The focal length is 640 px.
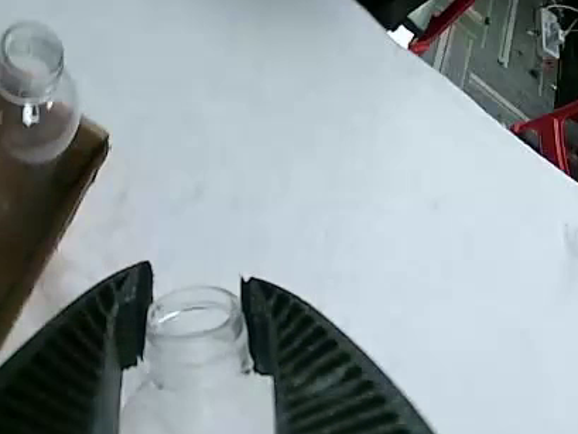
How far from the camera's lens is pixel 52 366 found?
0.336ft

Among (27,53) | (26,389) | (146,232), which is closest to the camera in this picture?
(26,389)

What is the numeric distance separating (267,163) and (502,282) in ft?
0.605

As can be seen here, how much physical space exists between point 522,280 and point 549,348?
48 mm

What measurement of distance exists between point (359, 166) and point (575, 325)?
19.8 cm

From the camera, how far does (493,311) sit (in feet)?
1.400

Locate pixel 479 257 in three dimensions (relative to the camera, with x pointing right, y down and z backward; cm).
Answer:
(12.6, 2.7, -43.5)

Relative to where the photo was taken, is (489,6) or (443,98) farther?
(489,6)

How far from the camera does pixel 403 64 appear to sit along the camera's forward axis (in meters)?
0.457

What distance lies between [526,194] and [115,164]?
0.305m

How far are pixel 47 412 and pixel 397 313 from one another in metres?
0.312

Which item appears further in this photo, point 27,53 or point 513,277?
point 513,277

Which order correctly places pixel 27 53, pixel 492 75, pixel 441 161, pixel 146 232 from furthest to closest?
pixel 492 75 → pixel 441 161 → pixel 146 232 → pixel 27 53

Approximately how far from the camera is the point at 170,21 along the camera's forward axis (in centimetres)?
36.5

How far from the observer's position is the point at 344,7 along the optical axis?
44.4 cm

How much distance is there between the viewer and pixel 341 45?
0.432 m

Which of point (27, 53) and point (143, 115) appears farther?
point (143, 115)

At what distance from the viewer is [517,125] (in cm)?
190.1

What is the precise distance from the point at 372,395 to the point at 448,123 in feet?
1.263

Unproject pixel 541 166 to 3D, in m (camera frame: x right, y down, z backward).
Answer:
(0.191, -0.039, -0.500)

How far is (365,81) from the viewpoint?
0.433 metres

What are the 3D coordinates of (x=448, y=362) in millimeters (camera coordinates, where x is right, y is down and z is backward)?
(96, 88, -395)

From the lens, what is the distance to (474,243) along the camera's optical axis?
1.432ft
